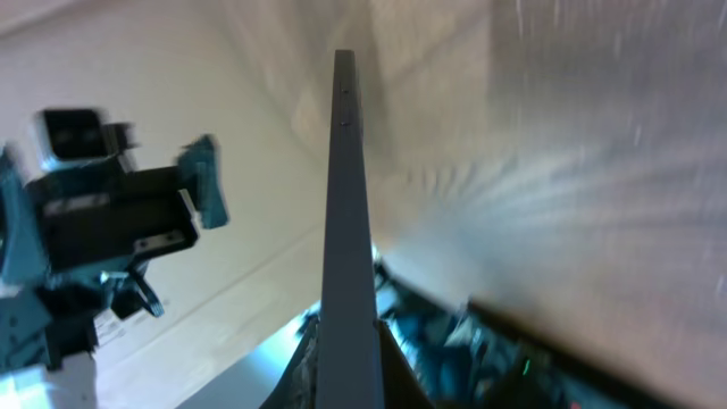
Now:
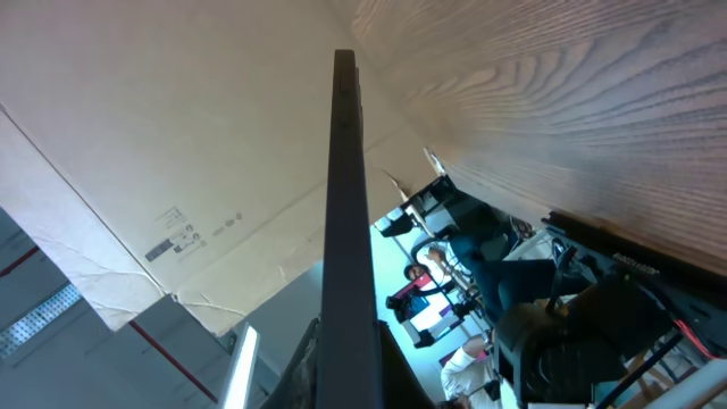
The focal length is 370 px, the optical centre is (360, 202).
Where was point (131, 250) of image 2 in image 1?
hidden
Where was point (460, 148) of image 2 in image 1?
[390, 235]
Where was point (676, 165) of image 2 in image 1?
[549, 265]
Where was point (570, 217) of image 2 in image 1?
[483, 304]
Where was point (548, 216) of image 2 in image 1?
[466, 300]
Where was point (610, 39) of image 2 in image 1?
[485, 163]
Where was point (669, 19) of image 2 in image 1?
[519, 156]
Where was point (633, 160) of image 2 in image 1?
[520, 258]
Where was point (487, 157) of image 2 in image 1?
[413, 245]
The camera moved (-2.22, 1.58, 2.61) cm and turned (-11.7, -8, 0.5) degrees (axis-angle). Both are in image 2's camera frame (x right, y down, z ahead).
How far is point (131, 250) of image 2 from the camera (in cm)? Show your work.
Match in image 1: hidden, so can't triangulate
Depth by eye: about 81.5 cm
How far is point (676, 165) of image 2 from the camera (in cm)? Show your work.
Match in image 1: (549, 265)
Lens distortion: small
With the camera's turn undone = (549, 265) rotated by (11.7, 8, -0.5) degrees = (617, 189)
Shift in x = 617 - 676 = -59 px
Pixels from centre = 617 - 360 = 257 px
Depth = (focal length * move right - pixels from centre * move ahead) / shift = (370 * (-2.22) - 257 * 2.61) / (-59) = (-821.4 - 670.77) / (-59) = -1492.17 / (-59) = 25.3 cm
